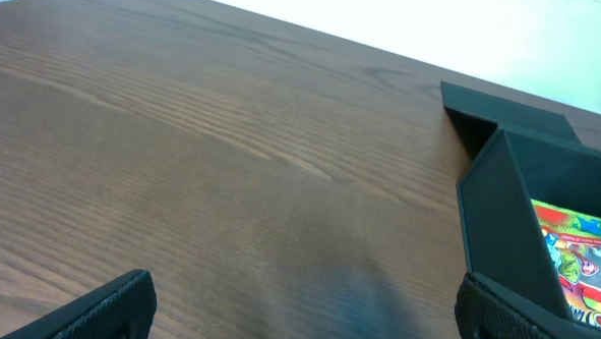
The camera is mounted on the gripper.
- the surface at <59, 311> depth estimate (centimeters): 6.8
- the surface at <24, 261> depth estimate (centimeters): 22.2
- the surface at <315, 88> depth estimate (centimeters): 44.1
